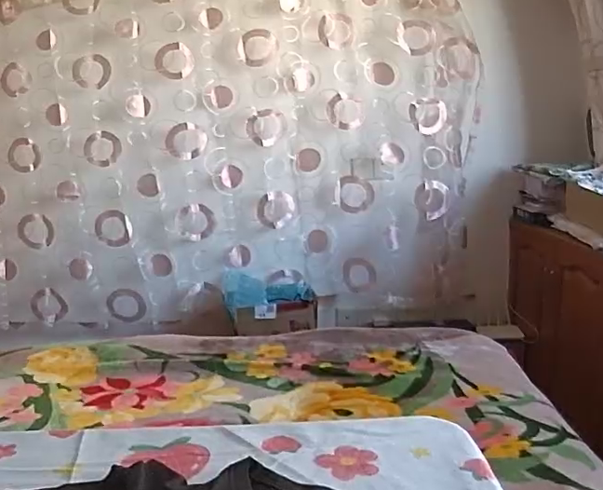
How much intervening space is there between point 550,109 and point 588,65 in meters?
0.302

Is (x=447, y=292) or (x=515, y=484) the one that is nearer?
(x=515, y=484)

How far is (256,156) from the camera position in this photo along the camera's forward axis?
7.312 feet

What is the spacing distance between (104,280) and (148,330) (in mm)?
268

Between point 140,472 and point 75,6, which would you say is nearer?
point 140,472

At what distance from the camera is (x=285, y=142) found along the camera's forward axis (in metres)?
2.227

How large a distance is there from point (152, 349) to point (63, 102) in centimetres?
121.7

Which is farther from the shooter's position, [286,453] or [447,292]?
[447,292]

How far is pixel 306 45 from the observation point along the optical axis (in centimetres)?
218.1

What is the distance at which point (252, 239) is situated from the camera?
2263mm

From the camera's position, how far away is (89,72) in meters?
2.144

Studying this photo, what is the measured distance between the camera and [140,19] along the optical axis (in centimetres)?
213.8

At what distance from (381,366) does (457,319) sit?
3.415ft

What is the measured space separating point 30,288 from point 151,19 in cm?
121.6

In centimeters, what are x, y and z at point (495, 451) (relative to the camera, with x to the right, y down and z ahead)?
(33.6, 31.8, 89.4)

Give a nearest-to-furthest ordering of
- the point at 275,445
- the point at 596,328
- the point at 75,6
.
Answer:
the point at 275,445 → the point at 596,328 → the point at 75,6

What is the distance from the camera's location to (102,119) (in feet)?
7.121

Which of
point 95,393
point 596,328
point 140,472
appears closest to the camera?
point 140,472

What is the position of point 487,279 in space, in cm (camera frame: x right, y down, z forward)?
(75.3, 10.3, 228.4)

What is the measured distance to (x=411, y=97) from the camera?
7.210 ft

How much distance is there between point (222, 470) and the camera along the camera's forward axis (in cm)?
36.6

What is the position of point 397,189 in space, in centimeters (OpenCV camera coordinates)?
(37.2, -22.1, 222.7)

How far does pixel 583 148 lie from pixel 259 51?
1.359 metres
